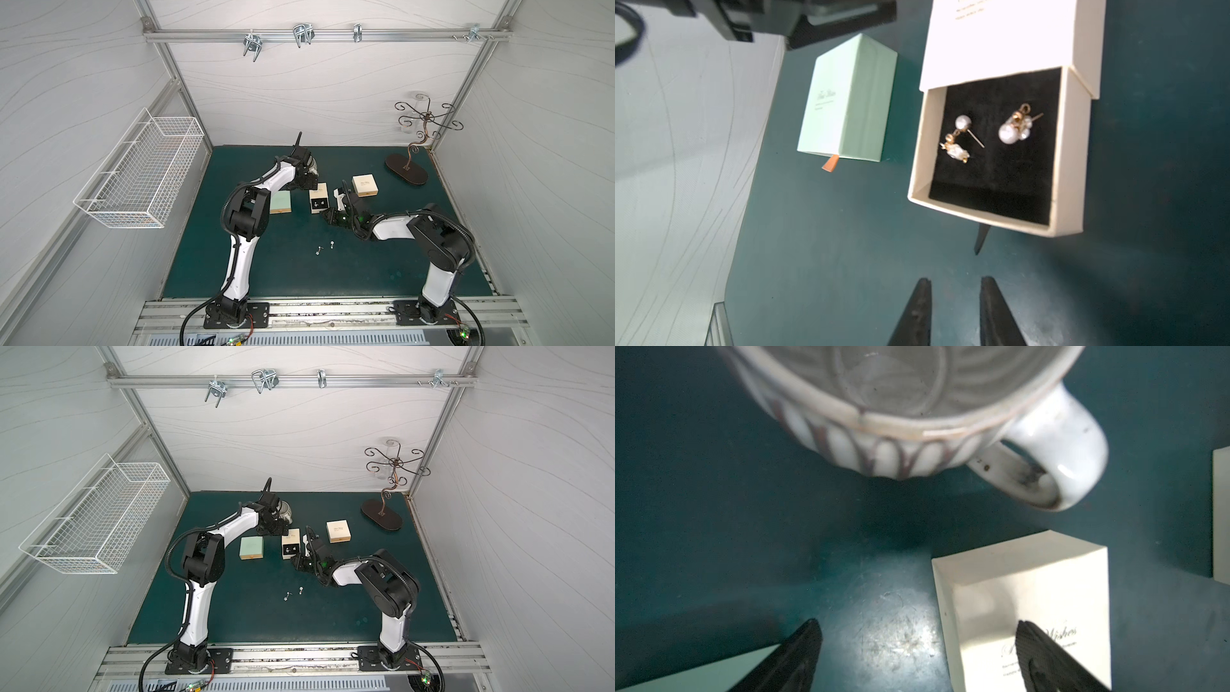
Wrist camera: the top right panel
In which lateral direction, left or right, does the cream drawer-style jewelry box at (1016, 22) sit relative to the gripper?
right
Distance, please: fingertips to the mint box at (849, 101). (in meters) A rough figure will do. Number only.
0.16
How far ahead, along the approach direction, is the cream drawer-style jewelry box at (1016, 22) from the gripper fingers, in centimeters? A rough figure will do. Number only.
5
